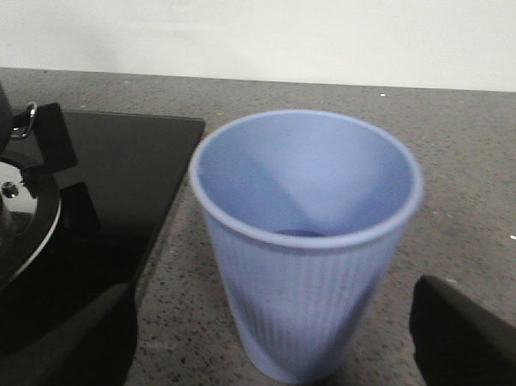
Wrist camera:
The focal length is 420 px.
1. How far into the scene is the blue cup, counting from the camera (inches)? A rough figure will do. Leave out the unit.
5
2. Does the ray from the fingers go within 1 in of the blue cup?
Yes
